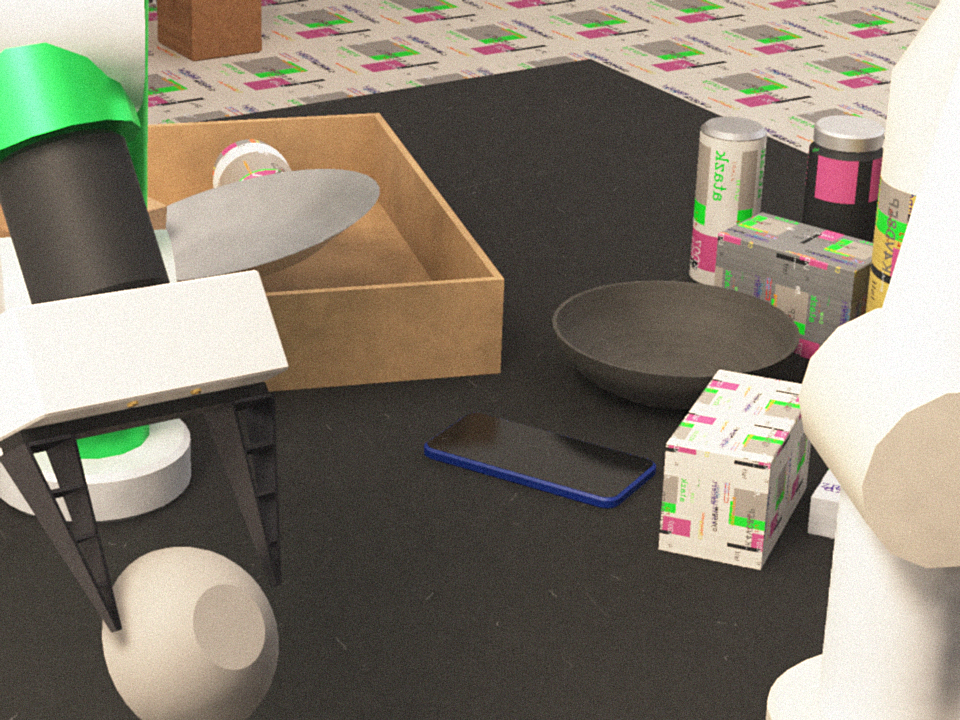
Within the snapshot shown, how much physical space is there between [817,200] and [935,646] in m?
0.723

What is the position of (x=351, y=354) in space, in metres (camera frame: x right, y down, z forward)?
(-0.093, -0.004, 1.723)

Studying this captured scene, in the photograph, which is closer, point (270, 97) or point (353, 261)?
point (353, 261)

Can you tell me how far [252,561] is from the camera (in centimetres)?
148.3

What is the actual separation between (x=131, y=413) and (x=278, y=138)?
42.34 inches

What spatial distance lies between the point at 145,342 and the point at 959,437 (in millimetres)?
412

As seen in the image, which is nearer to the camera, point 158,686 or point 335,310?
point 158,686

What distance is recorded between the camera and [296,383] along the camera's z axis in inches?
67.75

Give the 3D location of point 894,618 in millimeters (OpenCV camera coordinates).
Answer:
(214, 133, 1222)

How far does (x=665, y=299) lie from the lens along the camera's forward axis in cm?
181.3

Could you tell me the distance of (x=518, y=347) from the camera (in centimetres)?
180.7

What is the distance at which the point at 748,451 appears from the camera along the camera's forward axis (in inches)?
58.14

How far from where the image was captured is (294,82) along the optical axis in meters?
4.479

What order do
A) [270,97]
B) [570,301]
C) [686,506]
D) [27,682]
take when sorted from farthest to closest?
[270,97] → [570,301] → [686,506] → [27,682]

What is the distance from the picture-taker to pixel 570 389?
1.739 m

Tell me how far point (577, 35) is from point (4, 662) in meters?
3.611

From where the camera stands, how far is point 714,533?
1496 millimetres
